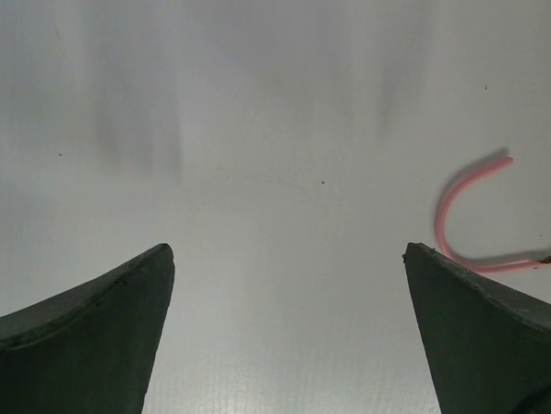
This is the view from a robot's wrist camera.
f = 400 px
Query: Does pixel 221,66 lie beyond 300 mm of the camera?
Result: no
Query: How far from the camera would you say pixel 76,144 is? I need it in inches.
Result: around 6.7 in
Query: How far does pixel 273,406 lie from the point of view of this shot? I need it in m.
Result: around 0.207 m
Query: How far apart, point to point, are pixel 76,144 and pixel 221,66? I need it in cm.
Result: around 6.9 cm
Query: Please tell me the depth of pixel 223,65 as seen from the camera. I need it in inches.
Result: around 6.6 in
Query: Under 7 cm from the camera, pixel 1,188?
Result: no
